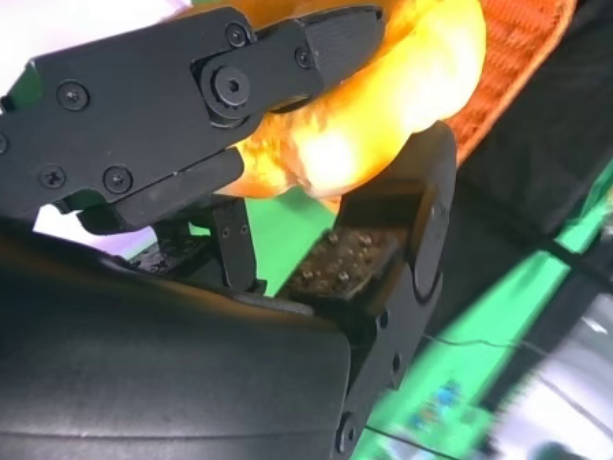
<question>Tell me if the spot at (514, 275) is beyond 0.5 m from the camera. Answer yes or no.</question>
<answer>yes</answer>
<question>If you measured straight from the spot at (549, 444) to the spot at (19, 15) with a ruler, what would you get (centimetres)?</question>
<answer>approx 153.8 cm</answer>
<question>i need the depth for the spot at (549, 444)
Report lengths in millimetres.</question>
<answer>Approximately 1389 mm.</answer>
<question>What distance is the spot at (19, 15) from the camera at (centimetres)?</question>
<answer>Maybe 26.3 cm.</answer>
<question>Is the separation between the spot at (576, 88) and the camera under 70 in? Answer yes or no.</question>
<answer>yes</answer>
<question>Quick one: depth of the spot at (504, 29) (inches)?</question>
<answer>18.7 in or so.</answer>
